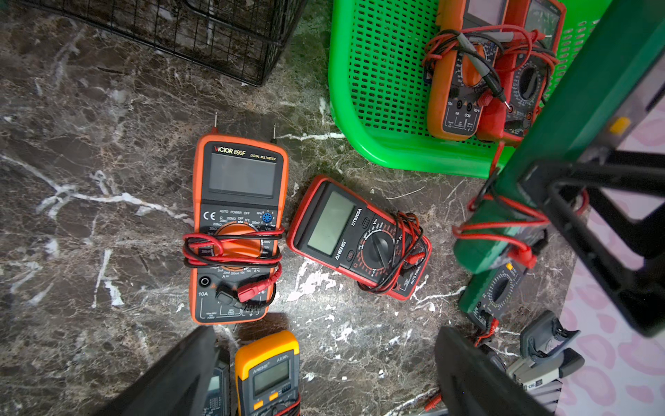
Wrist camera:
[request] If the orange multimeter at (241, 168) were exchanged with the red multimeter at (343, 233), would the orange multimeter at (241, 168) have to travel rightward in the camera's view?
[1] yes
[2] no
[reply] [1]
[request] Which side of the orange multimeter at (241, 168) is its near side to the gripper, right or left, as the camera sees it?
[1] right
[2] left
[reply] [1]
